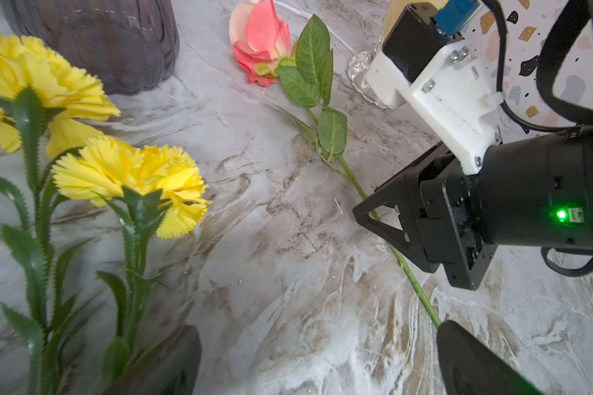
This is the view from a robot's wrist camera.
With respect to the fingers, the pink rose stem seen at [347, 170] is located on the right.
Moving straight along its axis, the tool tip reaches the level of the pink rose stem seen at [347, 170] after 7.0 inches.
